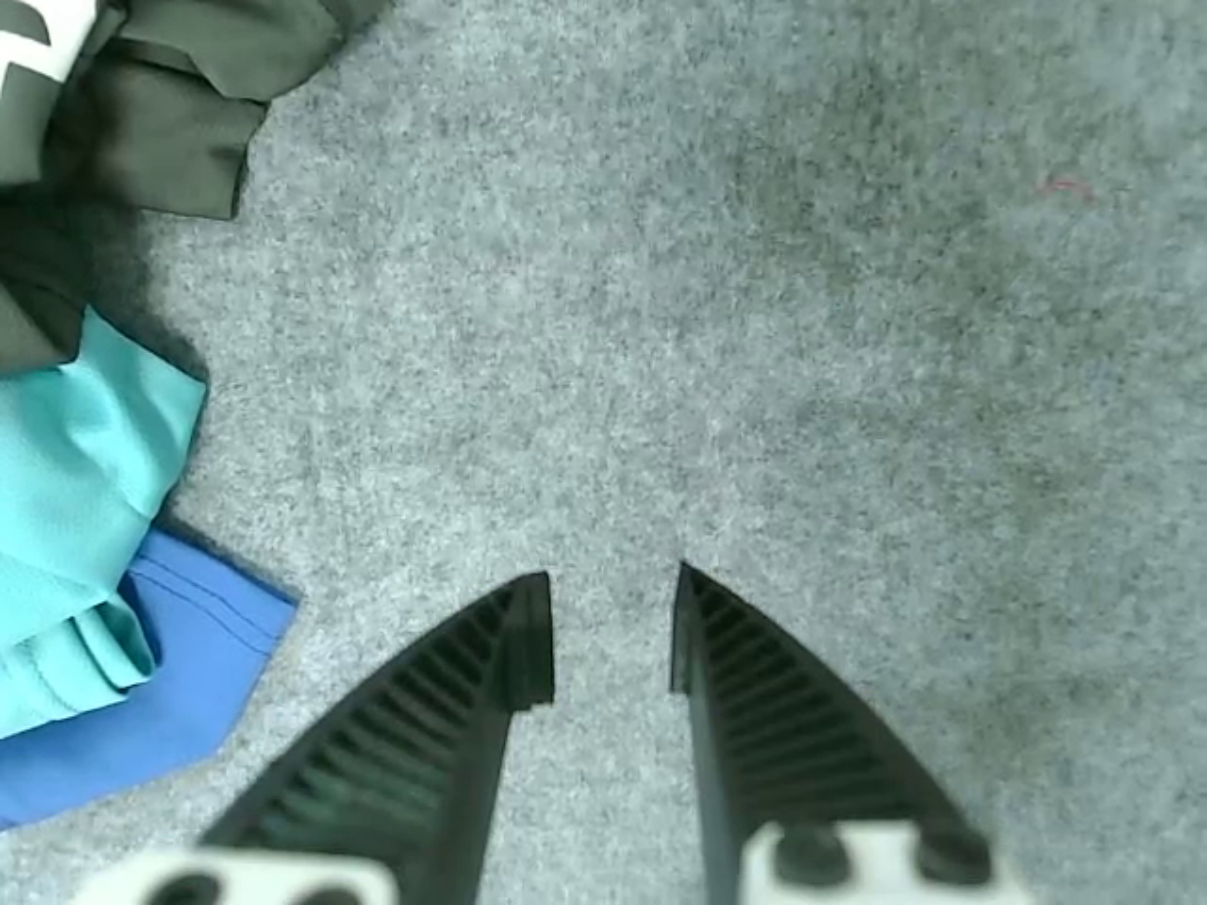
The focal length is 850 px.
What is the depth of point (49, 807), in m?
0.236
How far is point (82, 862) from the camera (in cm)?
26.3
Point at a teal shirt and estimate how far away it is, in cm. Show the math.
Location: (78, 493)
Edges: (102, 319), (102, 706)
Size in the image = 706 - 319 = 387 px
True size ≈ 10.5 cm
Distance = focal length · true size / size in the image = 850 · 10.5 / 387 = 23.1 cm
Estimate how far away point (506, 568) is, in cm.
23.7
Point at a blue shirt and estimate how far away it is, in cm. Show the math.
Location: (151, 700)
Edges: (61, 811), (235, 569)
Size in the image = √((235 - 61)² + (811 - 569)²) = 298 px
True size ≈ 8.5 cm
Distance = focal length · true size / size in the image = 850 · 8.5 / 298 = 24.2 cm
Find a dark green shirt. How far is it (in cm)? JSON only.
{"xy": [181, 93], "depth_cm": 19.9}
